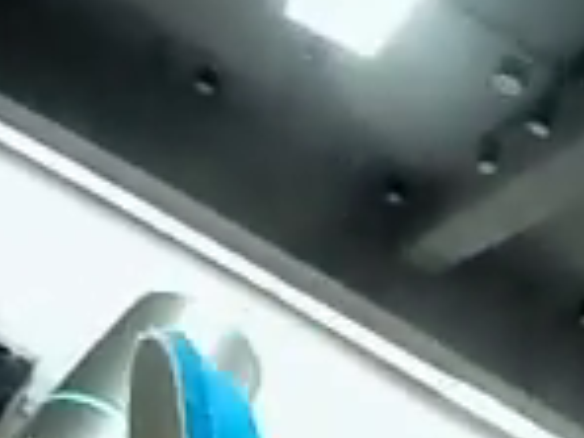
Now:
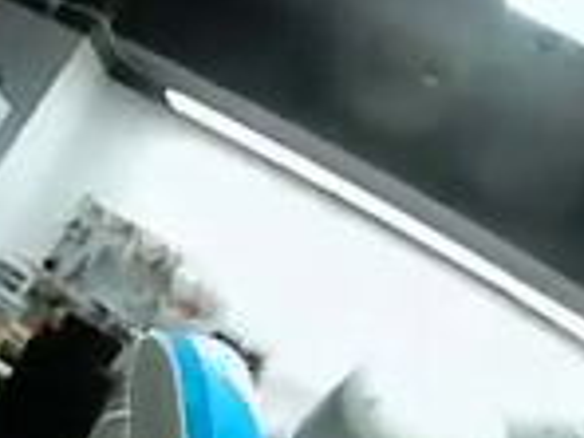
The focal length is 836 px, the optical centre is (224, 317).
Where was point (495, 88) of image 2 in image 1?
[269, 96]
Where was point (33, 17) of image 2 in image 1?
out of view
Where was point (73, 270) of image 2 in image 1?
out of view
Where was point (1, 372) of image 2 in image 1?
out of view
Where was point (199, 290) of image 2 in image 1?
out of view
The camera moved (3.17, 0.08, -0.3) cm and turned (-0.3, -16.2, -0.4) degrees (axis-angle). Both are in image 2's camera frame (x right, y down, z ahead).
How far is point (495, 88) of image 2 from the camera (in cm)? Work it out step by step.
In image 1: (269, 96)
Lens distortion: too large to triangulate
Estimated depth ≈ 430.4 cm
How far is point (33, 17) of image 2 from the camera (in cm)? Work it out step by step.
In image 1: out of view, so can't triangulate
Estimated depth ≈ 494.1 cm
